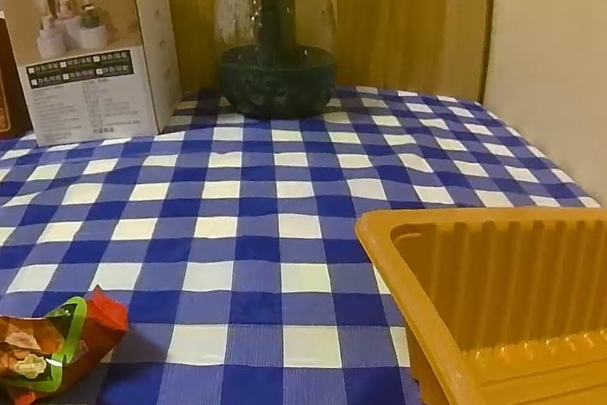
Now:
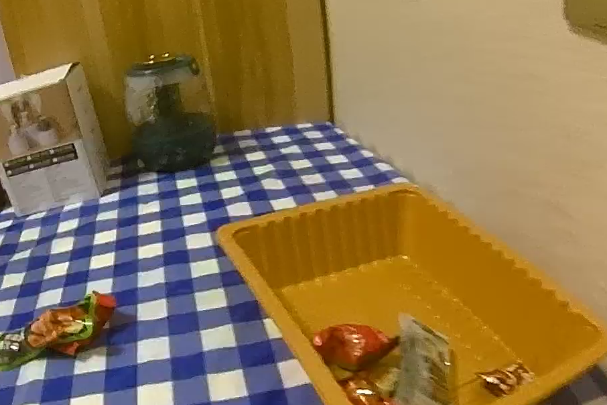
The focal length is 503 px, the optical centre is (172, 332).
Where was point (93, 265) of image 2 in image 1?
[118, 234]
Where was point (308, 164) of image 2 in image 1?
[461, 147]
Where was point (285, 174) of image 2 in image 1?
[431, 153]
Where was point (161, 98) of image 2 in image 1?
[268, 9]
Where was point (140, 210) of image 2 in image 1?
[211, 161]
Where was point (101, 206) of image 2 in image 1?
[155, 146]
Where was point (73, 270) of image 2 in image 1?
[85, 236]
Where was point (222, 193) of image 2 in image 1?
[340, 160]
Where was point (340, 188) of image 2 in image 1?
[512, 191]
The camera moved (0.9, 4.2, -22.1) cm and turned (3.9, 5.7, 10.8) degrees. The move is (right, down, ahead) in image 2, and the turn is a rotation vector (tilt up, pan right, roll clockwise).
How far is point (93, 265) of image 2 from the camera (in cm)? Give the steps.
Same point in image 1: (118, 234)
Lens distortion: small
Corrected for the turn = (118, 234) rotated by (-3.9, -5.7, -10.8) degrees = (53, 284)
Parallax in x = 53 - 93 = -40 px
Pixels from centre = 53 - 172 = -119 px
Depth = (focal length · move right - pixels from centre · move ahead) / parallax = (503 · 0.9 - (-119) · (-22.1)) / (-40) = (452.7 - 2629.9) / (-40) = -2177.2 / (-40) = 54.4 cm
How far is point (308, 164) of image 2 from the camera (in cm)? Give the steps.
Same point in image 1: (461, 147)
Lens distortion: too large to triangulate
Depth by eye ≈ 65.7 cm
